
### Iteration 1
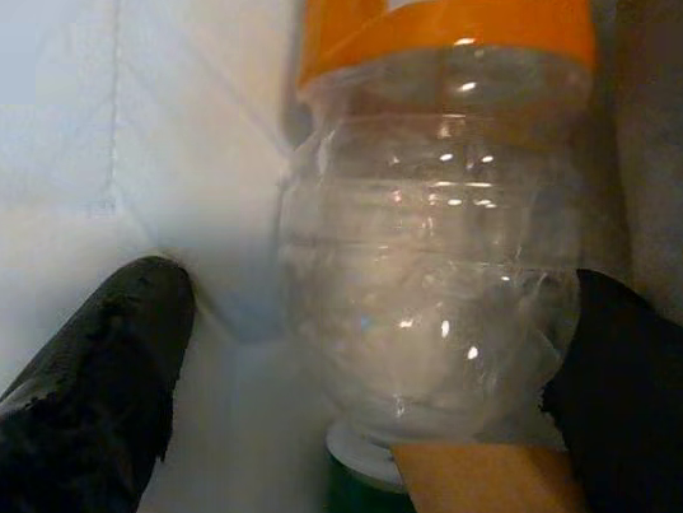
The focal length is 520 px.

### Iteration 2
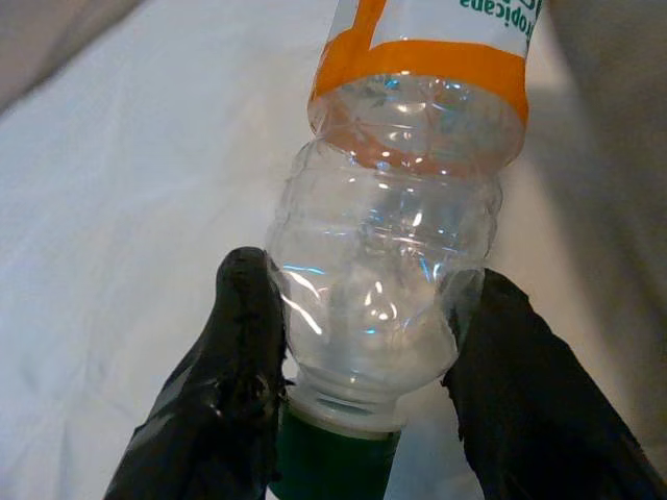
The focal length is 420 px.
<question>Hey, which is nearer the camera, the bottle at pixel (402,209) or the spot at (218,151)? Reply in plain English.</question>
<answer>The bottle at pixel (402,209) is the nearer one.</answer>
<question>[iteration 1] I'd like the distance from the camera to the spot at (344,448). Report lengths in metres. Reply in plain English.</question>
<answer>Roughly 0.085 m.</answer>
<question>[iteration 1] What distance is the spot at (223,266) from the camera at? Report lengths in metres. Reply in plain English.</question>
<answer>It's about 0.099 m away.</answer>
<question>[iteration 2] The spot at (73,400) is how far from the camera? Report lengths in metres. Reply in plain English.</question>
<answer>That's 0.176 m.</answer>
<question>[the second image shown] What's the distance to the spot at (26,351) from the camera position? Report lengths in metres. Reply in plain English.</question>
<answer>0.193 m from the camera.</answer>
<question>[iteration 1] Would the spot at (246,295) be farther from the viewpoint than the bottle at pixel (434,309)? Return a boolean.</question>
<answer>True</answer>
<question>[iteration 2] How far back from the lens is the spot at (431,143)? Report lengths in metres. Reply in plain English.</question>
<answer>Close to 0.079 m.</answer>
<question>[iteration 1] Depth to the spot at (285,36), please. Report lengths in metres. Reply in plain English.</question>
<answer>Its depth is about 0.094 m.</answer>
